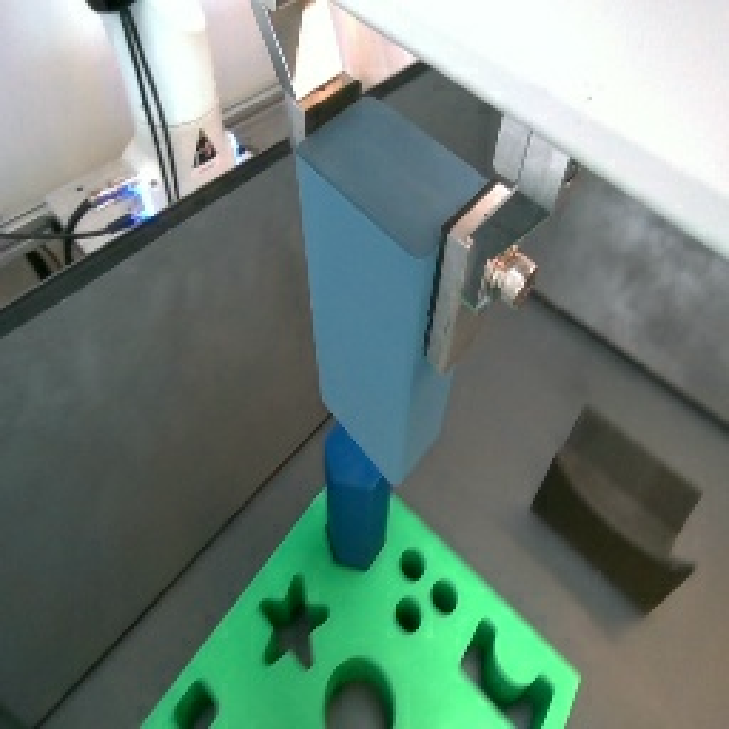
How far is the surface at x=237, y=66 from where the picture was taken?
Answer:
0.931m.
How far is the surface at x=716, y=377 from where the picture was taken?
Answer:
0.512m.
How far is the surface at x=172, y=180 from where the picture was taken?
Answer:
0.572m.
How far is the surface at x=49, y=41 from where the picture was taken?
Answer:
0.699m.
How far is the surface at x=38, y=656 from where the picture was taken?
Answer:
0.351m.
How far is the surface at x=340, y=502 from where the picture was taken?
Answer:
0.316m.
